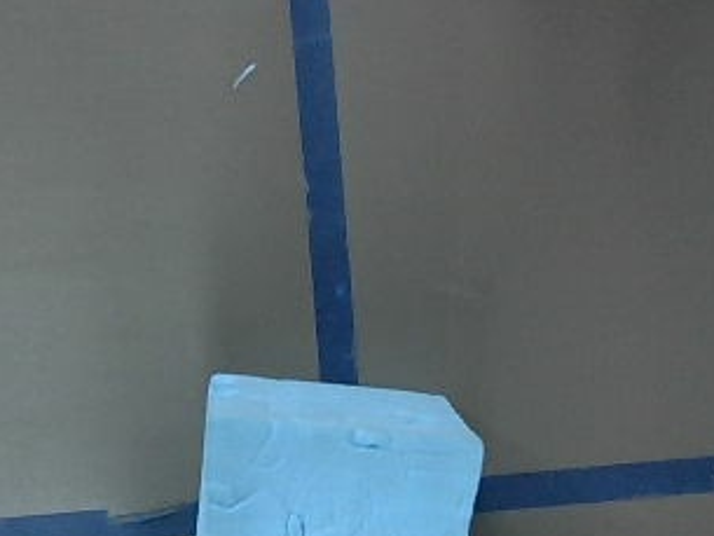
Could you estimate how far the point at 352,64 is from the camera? 0.281 m.
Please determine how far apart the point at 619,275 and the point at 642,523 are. 0.068 m.
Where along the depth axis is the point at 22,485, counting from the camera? 0.284 m.
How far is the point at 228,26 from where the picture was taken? 0.278 m.
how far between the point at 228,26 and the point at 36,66 0.050 m.
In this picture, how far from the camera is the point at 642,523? 0.297 m.
